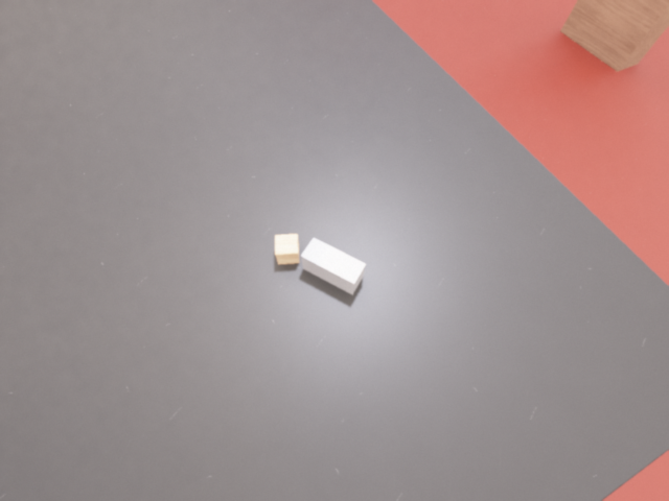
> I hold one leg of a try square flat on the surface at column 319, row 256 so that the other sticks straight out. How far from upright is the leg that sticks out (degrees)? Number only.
0
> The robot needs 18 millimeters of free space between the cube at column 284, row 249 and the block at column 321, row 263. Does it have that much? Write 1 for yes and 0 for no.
0
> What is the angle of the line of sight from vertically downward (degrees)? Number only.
29
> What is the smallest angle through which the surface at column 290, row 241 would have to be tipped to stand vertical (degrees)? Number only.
90
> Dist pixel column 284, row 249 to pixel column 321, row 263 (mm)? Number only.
58
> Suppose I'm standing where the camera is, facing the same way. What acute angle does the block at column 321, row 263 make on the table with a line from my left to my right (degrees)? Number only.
30
